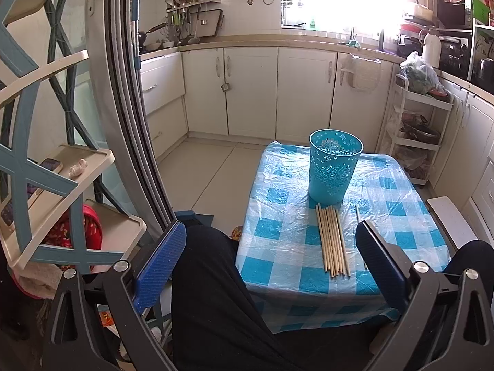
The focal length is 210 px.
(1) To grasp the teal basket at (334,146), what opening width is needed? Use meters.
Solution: 0.107 meters or so.
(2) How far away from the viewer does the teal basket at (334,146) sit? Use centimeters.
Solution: That's 54.2 centimeters.
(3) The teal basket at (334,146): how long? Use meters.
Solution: I make the teal basket at (334,146) about 0.192 meters.
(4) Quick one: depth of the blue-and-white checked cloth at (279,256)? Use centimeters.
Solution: That's 39.2 centimeters.
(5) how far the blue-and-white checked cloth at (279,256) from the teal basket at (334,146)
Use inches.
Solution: Approximately 12.4 inches.
